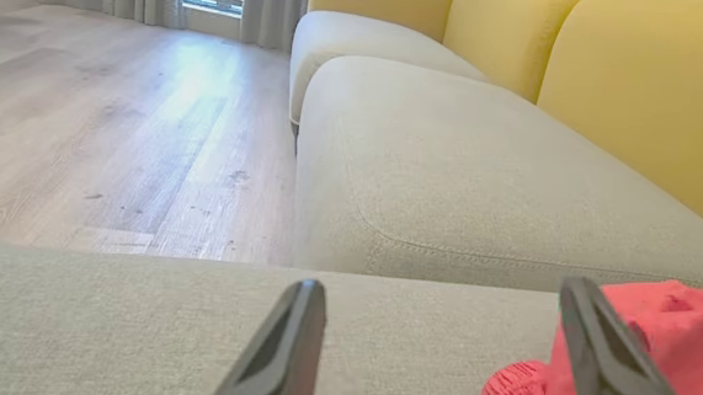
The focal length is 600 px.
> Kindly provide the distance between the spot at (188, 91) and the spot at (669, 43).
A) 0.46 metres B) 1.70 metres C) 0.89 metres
B) 1.70 metres
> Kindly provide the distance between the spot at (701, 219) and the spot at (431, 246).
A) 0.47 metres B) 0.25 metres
A) 0.47 metres
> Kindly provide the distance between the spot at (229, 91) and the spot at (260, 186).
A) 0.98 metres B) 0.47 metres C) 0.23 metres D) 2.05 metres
A) 0.98 metres
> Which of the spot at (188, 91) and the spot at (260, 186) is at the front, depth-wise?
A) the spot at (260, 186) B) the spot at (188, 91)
A) the spot at (260, 186)
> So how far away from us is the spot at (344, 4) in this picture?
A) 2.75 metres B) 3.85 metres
A) 2.75 metres
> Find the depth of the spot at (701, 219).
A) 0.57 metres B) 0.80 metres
B) 0.80 metres
